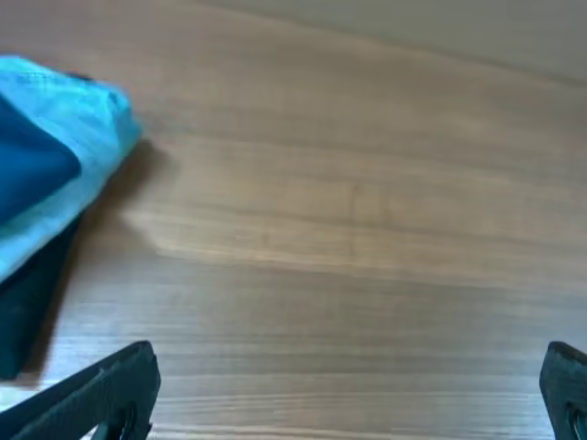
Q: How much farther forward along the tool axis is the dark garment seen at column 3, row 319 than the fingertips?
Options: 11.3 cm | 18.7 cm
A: 11.3 cm
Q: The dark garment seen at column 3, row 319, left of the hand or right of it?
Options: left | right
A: left
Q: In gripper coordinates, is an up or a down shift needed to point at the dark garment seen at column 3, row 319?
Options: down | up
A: down
